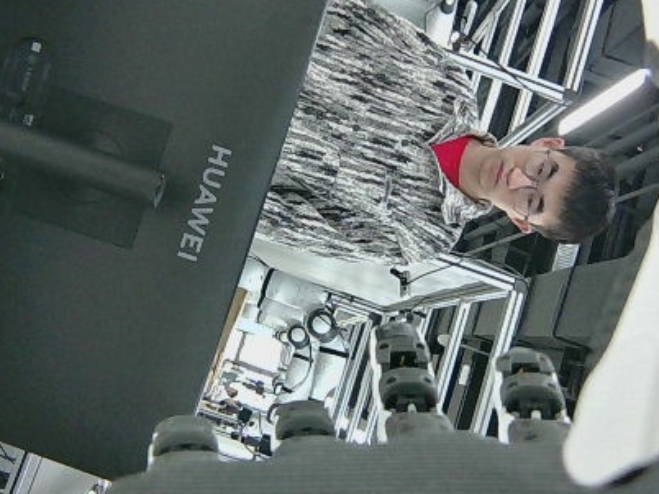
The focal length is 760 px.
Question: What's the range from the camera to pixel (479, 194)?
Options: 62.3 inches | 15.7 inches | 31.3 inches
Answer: 62.3 inches

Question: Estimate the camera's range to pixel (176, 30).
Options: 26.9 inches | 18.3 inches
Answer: 26.9 inches

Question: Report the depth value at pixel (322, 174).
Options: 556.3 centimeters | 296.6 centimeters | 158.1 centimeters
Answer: 158.1 centimeters

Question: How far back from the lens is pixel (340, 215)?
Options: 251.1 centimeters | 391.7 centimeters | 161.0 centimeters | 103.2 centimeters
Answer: 161.0 centimeters

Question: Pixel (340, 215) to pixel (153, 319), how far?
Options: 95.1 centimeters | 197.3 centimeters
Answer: 95.1 centimeters

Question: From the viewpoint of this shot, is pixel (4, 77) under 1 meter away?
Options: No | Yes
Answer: Yes

